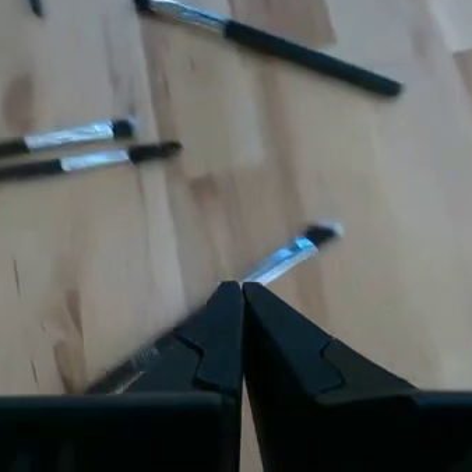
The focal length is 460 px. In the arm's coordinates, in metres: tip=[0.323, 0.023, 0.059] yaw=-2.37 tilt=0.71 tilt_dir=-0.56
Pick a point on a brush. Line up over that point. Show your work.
Brush: at (291, 257)
Where the gripper would land: (268, 328)
Gap right in the image ≈ 0.010 m
Gap up in the image ≈ 0.026 m
Image right, in the arm's axes = (cos(yaw), sin(yaw)) = (cos(-2.37), sin(-2.37)) = (-0.717, -0.697)
Image up, in the arm's axes = (-sin(yaw), cos(yaw)) = (0.697, -0.717)
Move = gap right · image right + gap up · image up = 0.010 · (-0.717, -0.697) + 0.026 · (0.697, -0.717) = (0.011, -0.026) m
New position = tip + move = (0.323, 0.023) + (0.011, -0.026) = (0.334, -0.003) m
Distance to move = √(0.011² + (-0.026)²) = 0.028 m
Lined up before the move (within 0.02 m)? 0.028 ≥ 0.02, so no
